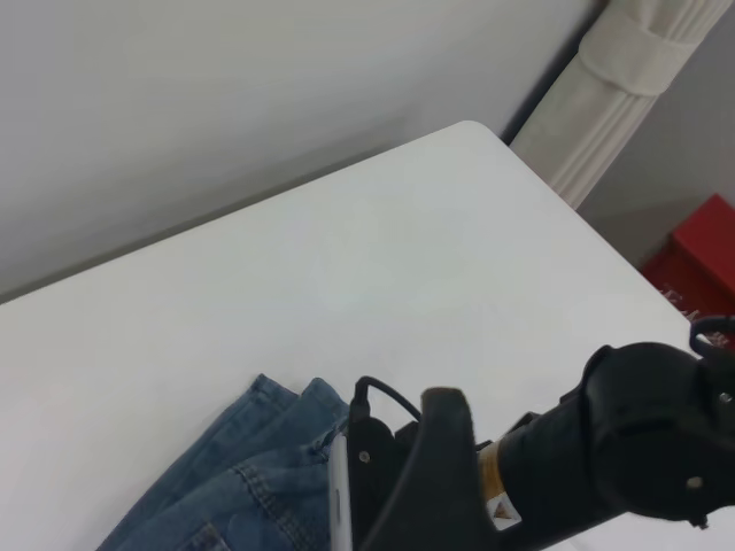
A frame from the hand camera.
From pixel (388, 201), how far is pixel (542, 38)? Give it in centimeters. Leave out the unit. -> 57.4
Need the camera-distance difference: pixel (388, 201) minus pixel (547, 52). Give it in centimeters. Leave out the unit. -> -45.9
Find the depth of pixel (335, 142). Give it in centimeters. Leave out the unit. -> 96.5
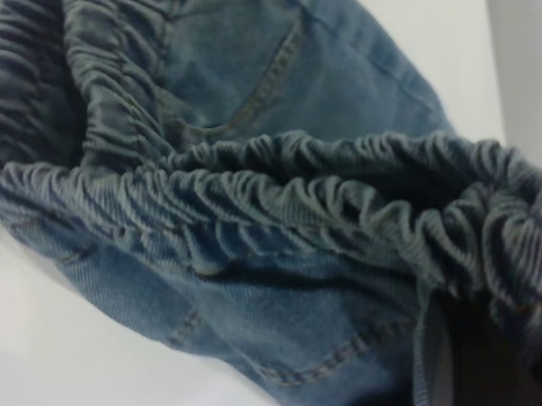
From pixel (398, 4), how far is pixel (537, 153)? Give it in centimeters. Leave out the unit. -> 47.5
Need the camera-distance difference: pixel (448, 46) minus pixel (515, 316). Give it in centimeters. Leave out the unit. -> 35.5
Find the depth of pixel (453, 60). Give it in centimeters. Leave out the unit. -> 47.2
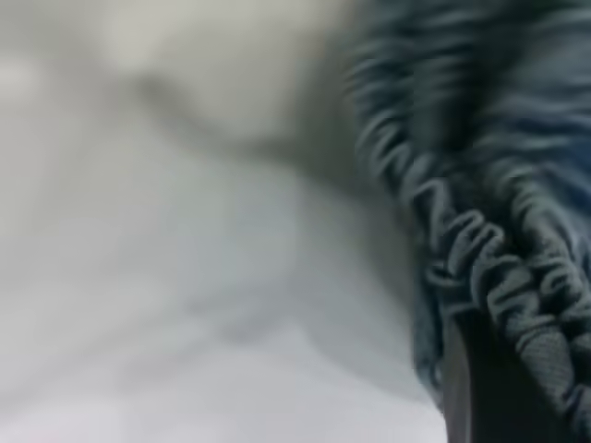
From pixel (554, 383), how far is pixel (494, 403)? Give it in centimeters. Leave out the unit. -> 2.2
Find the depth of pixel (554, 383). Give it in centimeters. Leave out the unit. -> 10.5
